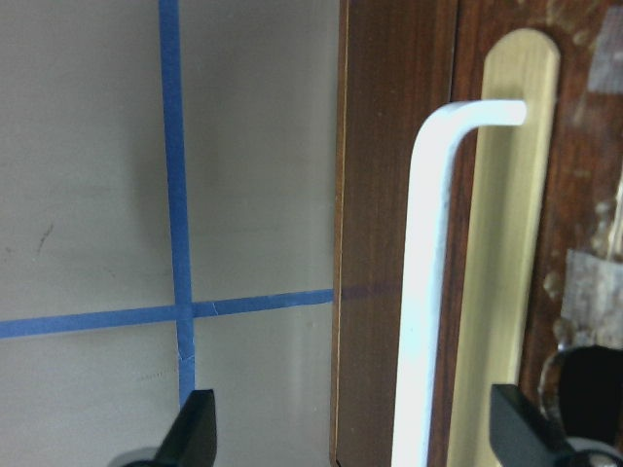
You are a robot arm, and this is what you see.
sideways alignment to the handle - 2.8 centimetres to the right
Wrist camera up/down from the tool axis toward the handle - Up
